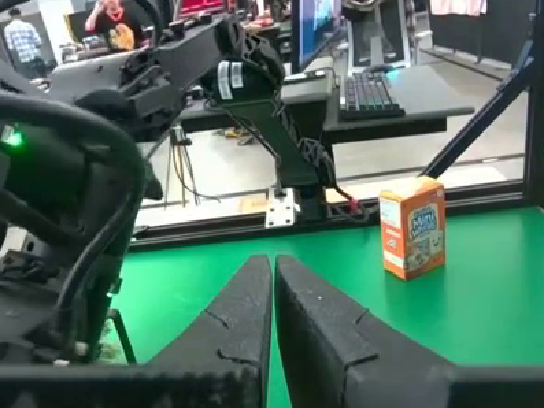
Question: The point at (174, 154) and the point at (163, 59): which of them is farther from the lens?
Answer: I think the point at (174, 154).

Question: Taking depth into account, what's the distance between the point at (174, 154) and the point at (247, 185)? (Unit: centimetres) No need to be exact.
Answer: Roughly 187cm in a straight line.

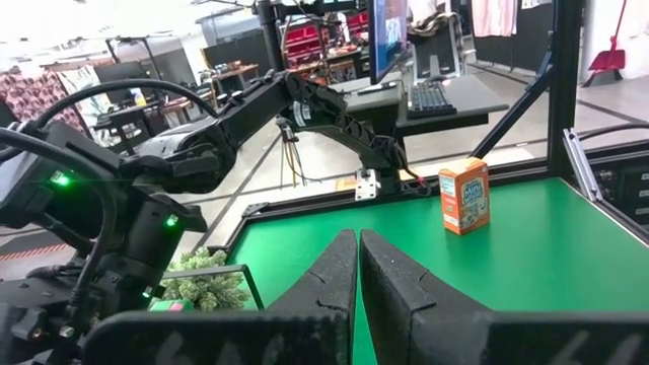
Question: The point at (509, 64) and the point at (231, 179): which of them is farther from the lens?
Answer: I think the point at (509, 64).

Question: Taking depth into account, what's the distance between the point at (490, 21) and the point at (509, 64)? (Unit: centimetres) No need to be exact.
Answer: Roughly 72cm in a straight line.

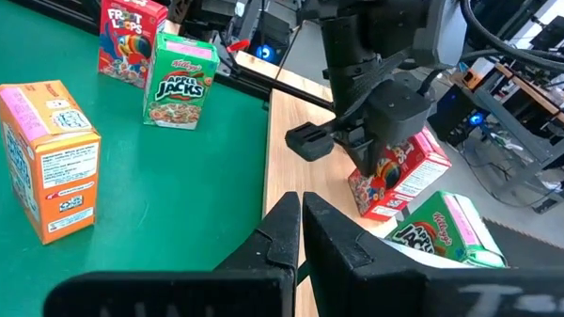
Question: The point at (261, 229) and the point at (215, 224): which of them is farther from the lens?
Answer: I think the point at (215, 224).

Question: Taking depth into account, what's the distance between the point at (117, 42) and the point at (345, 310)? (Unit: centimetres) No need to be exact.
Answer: Roughly 48cm in a straight line.

